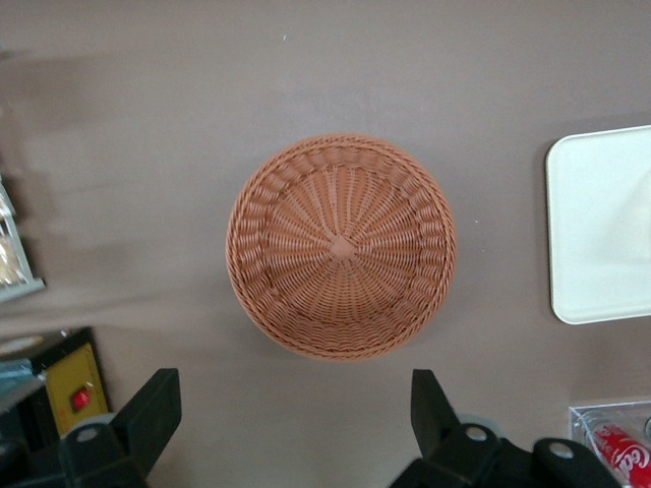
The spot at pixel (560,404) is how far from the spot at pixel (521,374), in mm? 79 millimeters
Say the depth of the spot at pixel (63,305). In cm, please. 57.5 centimeters
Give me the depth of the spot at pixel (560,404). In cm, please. 59.2 centimeters
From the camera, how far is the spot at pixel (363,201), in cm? 53.6 centimeters
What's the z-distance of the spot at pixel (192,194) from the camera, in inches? 21.6 inches
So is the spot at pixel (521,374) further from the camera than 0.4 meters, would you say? yes
